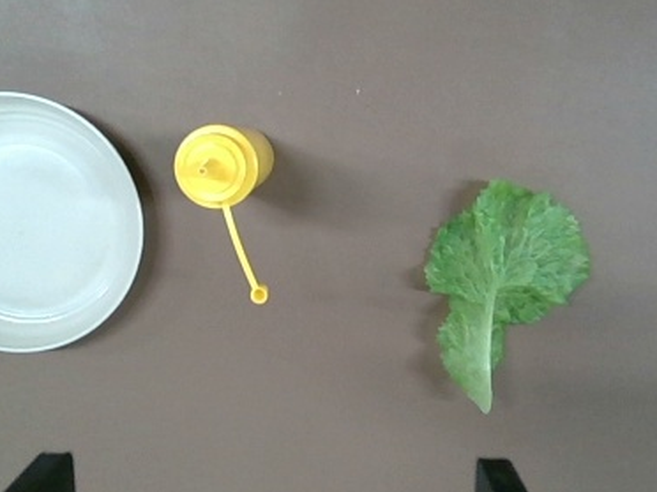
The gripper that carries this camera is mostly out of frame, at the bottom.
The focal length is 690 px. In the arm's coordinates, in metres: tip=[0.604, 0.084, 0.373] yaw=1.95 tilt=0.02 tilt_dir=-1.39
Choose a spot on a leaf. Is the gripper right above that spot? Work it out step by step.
Leaf: pixel (507, 261)
Going straight down, the gripper lands at: (315, 246)
Offset right in the picture: about 0.147 m
Offset up in the picture: about -0.010 m
Picture right, in the arm's axes = (cos(yaw), sin(yaw)) = (cos(1.95), sin(1.95)) = (-0.370, 0.929)
Picture up, in the arm's axes = (-sin(yaw), cos(yaw)) = (-0.929, -0.370)
Move = offset right * picture right + offset up * picture up = 0.147 * (-0.370, 0.929) + (-0.010) * (-0.929, -0.370) = (-0.045, 0.140) m
New position = tip + move = (0.604, 0.084) + (-0.045, 0.140) = (0.559, 0.224) m
Distance to move = sqrt((-0.045)^2 + 0.140^2) = 0.147 m
Lined up (within 0.02 m)? 0.147 >= 0.02, so no
